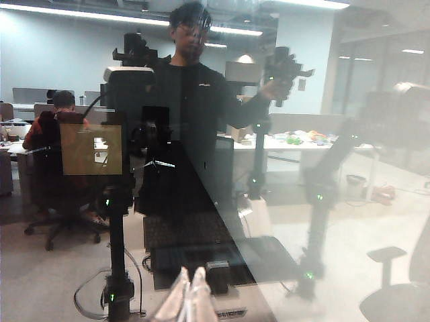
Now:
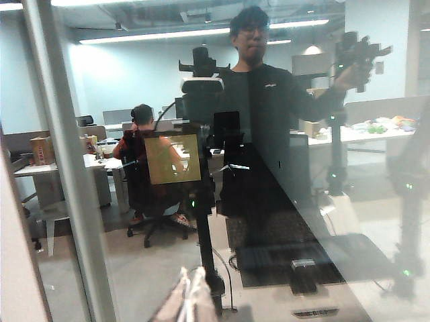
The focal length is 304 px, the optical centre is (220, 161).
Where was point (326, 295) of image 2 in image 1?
[237, 296]
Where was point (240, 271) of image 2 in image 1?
[154, 272]
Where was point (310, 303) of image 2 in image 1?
[221, 305]
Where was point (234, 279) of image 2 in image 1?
[146, 281]
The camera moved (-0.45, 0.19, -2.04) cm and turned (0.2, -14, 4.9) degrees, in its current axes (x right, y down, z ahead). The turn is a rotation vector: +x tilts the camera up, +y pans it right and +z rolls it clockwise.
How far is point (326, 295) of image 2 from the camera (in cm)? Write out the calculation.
Match in image 1: (237, 296)
Lens distortion: small
Corrected for the turn = (237, 296) rotated by (-0.2, 14, -4.9) degrees = (327, 299)
Disparity in y = 299 − 295 = 4 px, too small to triangulate
Depth ≈ 101.4 cm
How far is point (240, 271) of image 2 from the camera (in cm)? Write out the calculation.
Match in image 1: (154, 272)
Lens distortion: small
Corrected for the turn = (154, 272) rotated by (-0.2, 14, -4.9) degrees = (239, 273)
Disparity in y = 273 − 271 = 2 px, too small to triangulate
Depth ≈ 115.5 cm
